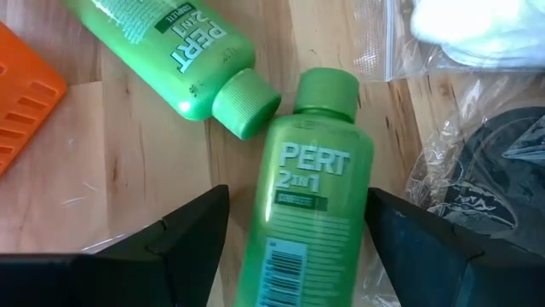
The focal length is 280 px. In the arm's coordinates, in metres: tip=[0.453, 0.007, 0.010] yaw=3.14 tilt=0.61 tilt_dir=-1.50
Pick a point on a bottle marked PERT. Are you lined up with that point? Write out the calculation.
Bottle marked PERT: pixel (311, 205)
Going straight down, the gripper lands at: (299, 203)
Offset right in the image: about 0.002 m
Offset up in the image: about -0.003 m
Image right, in the arm's axes = (cos(yaw), sin(yaw)) = (cos(3.14), sin(3.14)) = (-1.000, 0.002)
Image up, in the arm's axes = (-sin(yaw), cos(yaw)) = (-0.002, -1.000)
Move = offset right * image right + offset up * image up = 0.002 * (-1.000, 0.002) + (-0.003) * (-0.002, -1.000) = (-0.002, 0.003) m
New position = tip + move = (0.453, 0.007) + (-0.002, 0.003) = (0.451, 0.010) m
Distance to move = sqrt((-0.002)^2 + 0.003^2) = 0.004 m
Lined up (within 0.02 m)? 0.004 < 0.02, so yes
